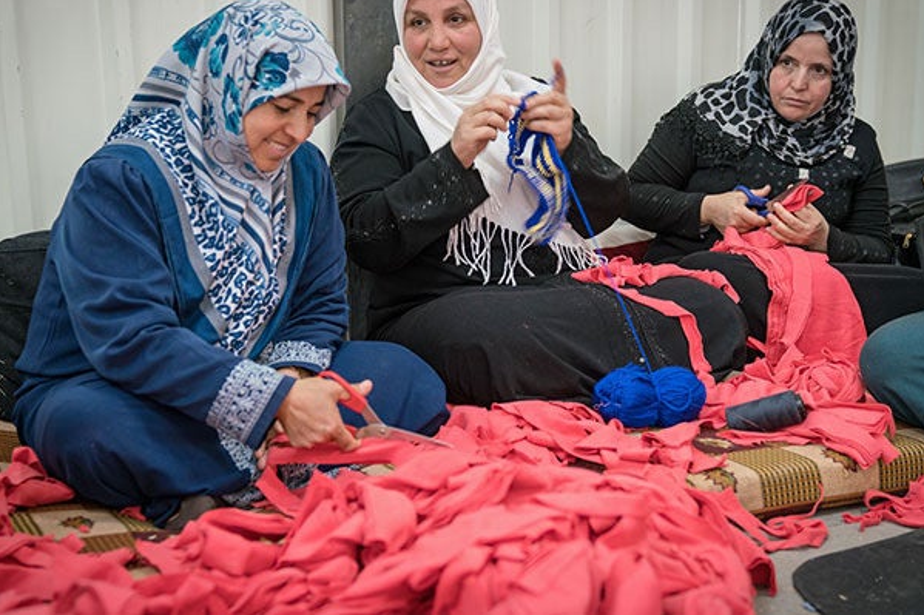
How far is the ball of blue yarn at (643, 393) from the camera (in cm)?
228.5
